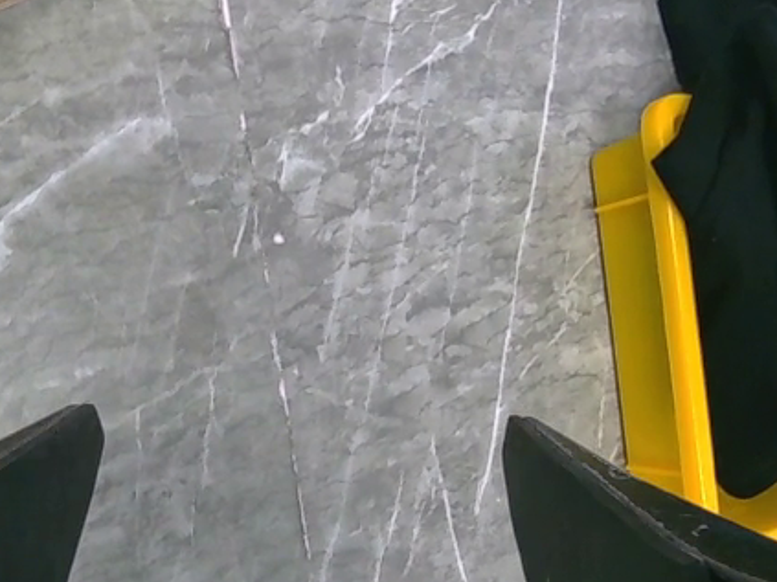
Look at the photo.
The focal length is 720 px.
In the photo, does the yellow tray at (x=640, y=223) appear to the left of the hand?
nope
The yellow tray is how far from the camera? Use a full sentence.
The photo places the yellow tray at a depth of 390 millimetres.
